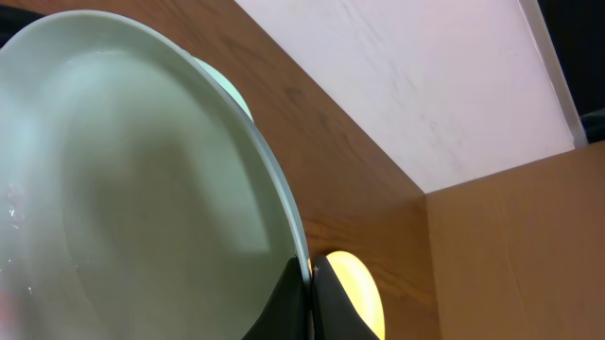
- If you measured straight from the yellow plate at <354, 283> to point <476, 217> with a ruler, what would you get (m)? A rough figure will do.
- 0.45m or so.
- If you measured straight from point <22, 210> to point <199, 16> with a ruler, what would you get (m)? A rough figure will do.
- 0.41m or so.
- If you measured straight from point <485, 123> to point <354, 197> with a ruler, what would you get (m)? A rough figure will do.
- 0.35m or so.
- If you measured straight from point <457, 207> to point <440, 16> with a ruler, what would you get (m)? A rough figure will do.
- 0.50m or so.
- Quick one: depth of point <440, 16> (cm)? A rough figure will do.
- Close to 52cm.
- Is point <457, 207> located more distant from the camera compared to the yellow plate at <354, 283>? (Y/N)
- Y
